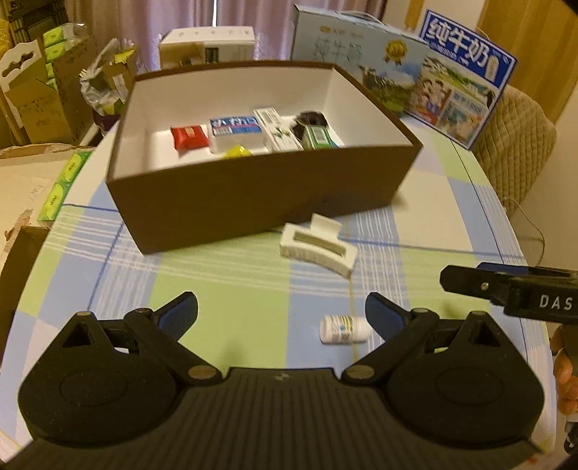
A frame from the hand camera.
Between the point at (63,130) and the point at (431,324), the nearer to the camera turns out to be the point at (431,324).
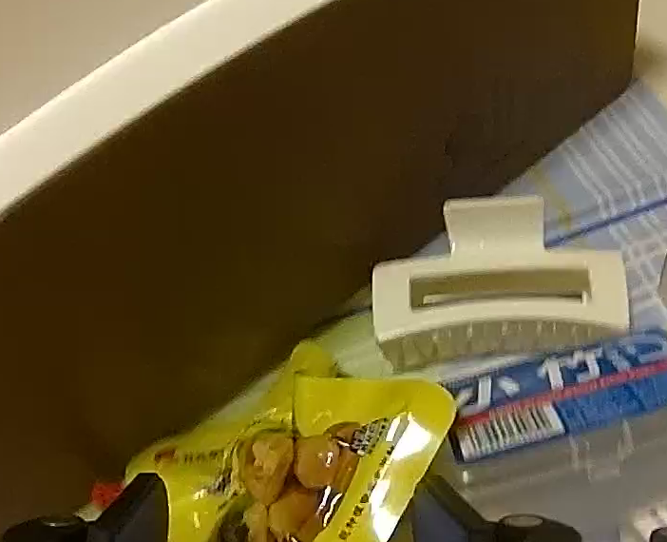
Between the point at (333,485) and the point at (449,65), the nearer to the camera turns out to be the point at (333,485).
